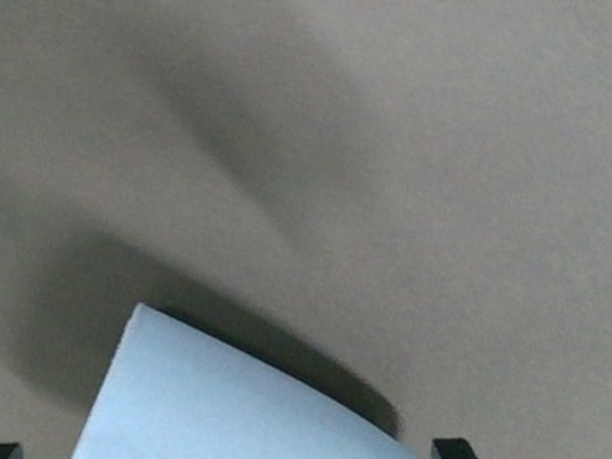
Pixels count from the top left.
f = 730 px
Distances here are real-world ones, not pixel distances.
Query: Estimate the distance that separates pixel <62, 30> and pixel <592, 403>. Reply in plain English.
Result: Estimated: 19.4 centimeters.
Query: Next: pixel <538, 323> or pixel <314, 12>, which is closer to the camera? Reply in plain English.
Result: Pixel <314, 12> is the nearer one.
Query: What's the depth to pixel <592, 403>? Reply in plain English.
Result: 23.0 centimeters, roughly.
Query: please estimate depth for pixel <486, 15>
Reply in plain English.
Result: It's roughly 18.2 centimeters from the lens.
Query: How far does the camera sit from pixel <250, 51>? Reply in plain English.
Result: Somewhere near 19.3 centimeters.
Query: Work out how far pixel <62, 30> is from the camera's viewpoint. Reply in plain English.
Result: 19.6 centimeters or so.
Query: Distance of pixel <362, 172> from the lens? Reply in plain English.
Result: 20.5 centimeters from the camera.
